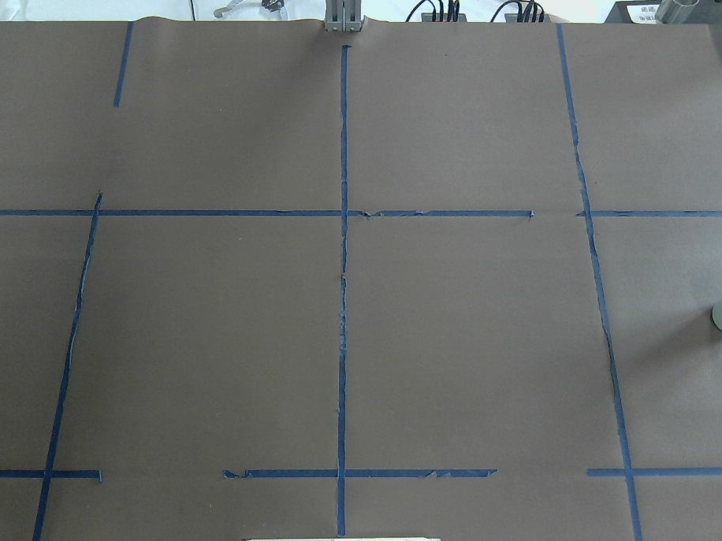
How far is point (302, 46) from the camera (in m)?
1.020
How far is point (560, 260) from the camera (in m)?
0.873
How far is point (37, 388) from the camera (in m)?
0.793
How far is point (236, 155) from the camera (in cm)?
93.9
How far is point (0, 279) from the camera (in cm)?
85.2
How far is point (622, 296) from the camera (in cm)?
85.4
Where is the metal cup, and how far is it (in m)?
(669, 10), 1.077 m
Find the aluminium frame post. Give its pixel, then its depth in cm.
(343, 12), 98.6 cm
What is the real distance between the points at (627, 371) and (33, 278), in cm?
91.3
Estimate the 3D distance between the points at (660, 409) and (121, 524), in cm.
76.4
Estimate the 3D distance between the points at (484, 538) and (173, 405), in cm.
46.6
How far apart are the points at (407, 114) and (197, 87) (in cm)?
37.7
